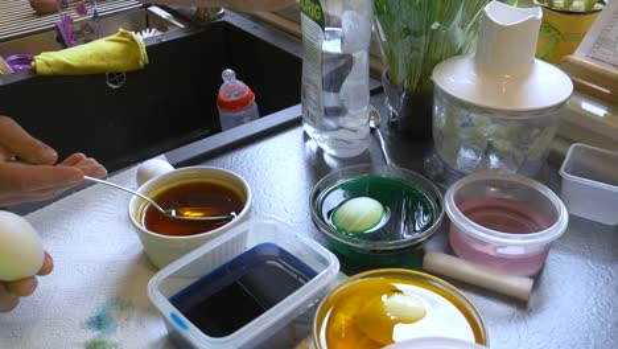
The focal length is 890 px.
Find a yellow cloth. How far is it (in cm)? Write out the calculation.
Position in the image: (95, 57)
Endpoints: (33, 66), (144, 49)
Apparent size = √((144 − 33)² + (66 − 49)²) = 112 px
Physical size ≈ 13.8 cm
Depth = focal length × physical size / apparent size = 890 × 13.8 / 112 = 109.7 cm
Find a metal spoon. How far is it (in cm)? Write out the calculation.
Position in the image: (172, 212)
Endpoints: (83, 177), (235, 217)
Apparent size = √((235 − 83)² + (217 − 177)²) = 157 px
Physical size ≈ 13.4 cm
Depth = focal length × physical size / apparent size = 890 × 13.4 / 157 = 76.0 cm
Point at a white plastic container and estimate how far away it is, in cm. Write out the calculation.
Position in the image: (505, 221)
Endpoints: (445, 205), (560, 235)
Apparent size = √((560 − 445)² + (235 − 205)²) = 119 px
Physical size ≈ 10.1 cm
Depth = focal length × physical size / apparent size = 890 × 10.1 / 119 = 75.5 cm
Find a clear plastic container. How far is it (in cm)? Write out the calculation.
Position in the image: (490, 138)
Endpoints: (433, 132), (551, 142)
Apparent size = √((551 − 433)² + (142 − 132)²) = 118 px
Physical size ≈ 10.7 cm
Depth = focal length × physical size / apparent size = 890 × 10.7 / 118 = 80.7 cm
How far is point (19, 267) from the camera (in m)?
0.68
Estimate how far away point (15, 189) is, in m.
0.75
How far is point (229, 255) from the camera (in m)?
0.72
